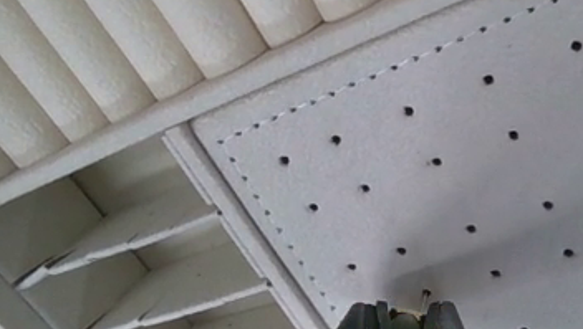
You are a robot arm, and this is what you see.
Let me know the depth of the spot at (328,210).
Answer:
I'd estimate 0.148 m.
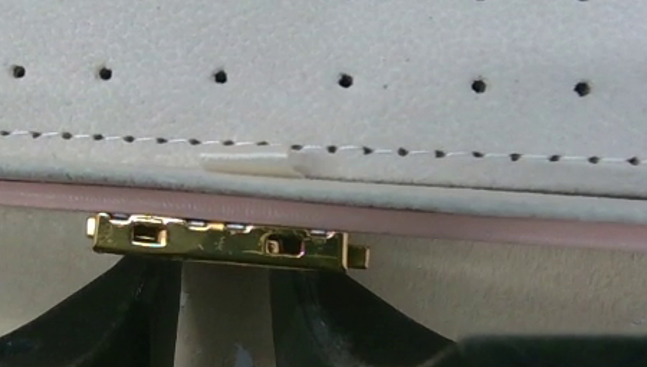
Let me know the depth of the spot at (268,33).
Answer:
I'd estimate 0.081 m.
